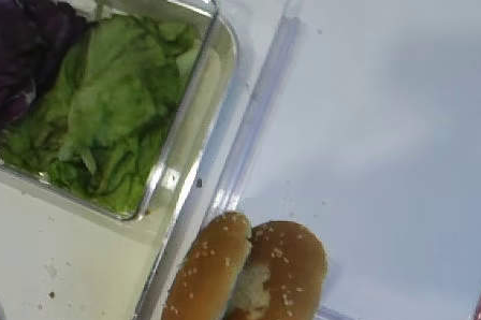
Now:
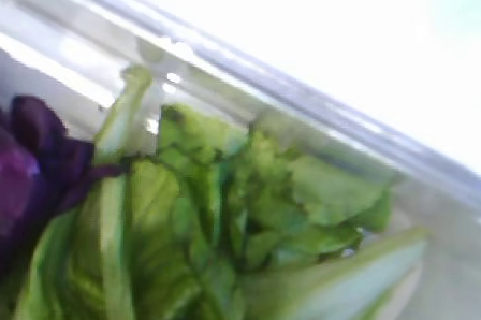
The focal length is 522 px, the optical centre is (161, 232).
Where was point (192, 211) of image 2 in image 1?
[122, 37]
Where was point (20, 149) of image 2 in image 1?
[61, 13]
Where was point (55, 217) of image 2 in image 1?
[71, 46]
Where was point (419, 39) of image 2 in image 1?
out of view
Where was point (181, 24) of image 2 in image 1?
out of view
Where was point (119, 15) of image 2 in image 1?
out of view
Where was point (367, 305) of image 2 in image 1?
[189, 67]
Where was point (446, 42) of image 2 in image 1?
out of view
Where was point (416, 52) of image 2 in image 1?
out of view
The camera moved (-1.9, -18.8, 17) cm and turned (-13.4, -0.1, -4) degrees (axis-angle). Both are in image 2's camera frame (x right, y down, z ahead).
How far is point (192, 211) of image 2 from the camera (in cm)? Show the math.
In image 1: (122, 37)
Lens distortion: small
Corrected for the turn = (122, 37) rotated by (13.4, 0.1, 4) degrees = (138, -121)
Shift in y = -121 - 211 = -332 px
Pixels from centre = -121 - 232 = -353 px
Depth = (focal length * move down - pixels from centre * move ahead) / shift = (522 * (-18.8) - (-353) * 17) / (-332) = (-9813.6 - (-6001)) / (-332) = -3812.6 / (-332) = 11.5 cm
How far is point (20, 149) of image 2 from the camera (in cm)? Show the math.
In image 1: (61, 13)
Lens distortion: small
Corrected for the turn = (61, 13) rotated by (13.4, 0.1, 4) degrees = (70, -157)
Shift in y = -157 - 149 = -306 px
Pixels from centre = -157 - 232 = -389 px
Depth = (focal length * move down - pixels from centre * move ahead) / shift = (522 * (-18.8) - (-389) * 17) / (-306) = (-9813.6 - (-6613)) / (-306) = -3200.6 / (-306) = 10.5 cm
